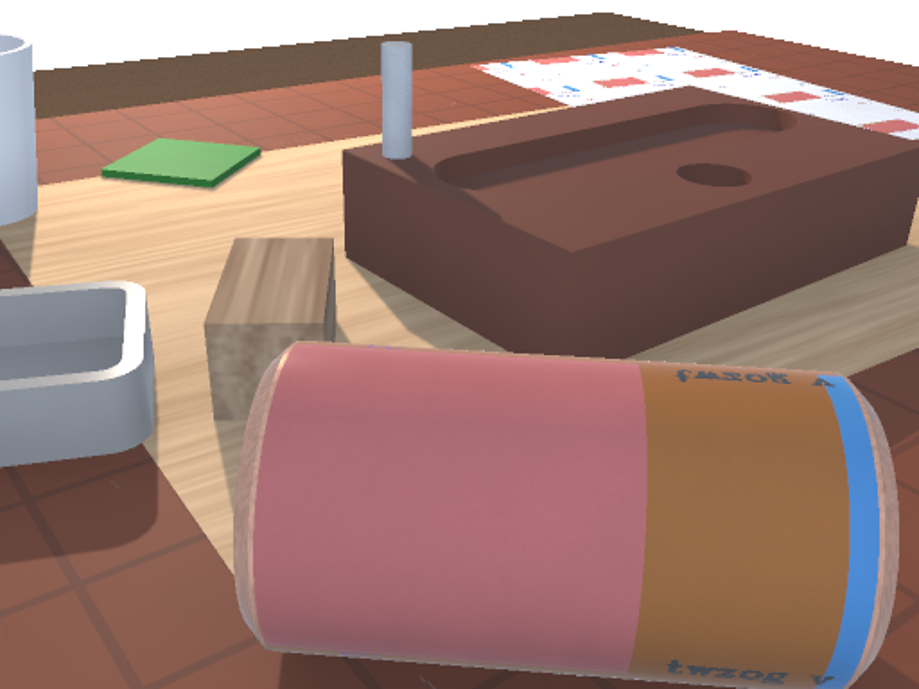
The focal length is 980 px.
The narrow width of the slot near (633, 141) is 5.1 centimetres.
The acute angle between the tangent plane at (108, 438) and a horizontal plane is 90 deg.
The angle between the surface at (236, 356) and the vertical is 0 deg.
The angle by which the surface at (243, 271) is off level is 0 deg.
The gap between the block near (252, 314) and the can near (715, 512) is 5.1 centimetres.
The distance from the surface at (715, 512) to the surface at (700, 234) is 18.4 centimetres.
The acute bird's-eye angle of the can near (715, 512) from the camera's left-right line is 5 deg.
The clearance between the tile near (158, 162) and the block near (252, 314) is 15.7 centimetres.
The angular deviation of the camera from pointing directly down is 63 deg.
